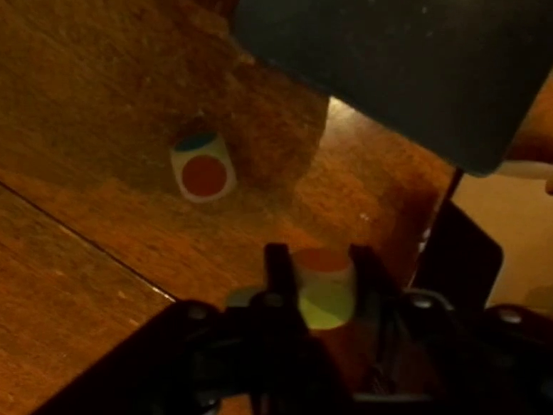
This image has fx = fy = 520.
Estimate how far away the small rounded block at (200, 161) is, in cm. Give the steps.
Physical size ≈ 2.3 cm
Opposite edges: (191, 135), (213, 199)
Size in pixels = √((213 − 191)² + (199 − 135)²) = 68 px
Depth = focal length × physical size ÷ size in pixels = 520 × 2.3 ÷ 68 = 17.6 cm
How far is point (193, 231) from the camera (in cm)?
21.0
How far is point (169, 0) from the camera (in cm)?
16.8
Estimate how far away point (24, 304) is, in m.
0.22
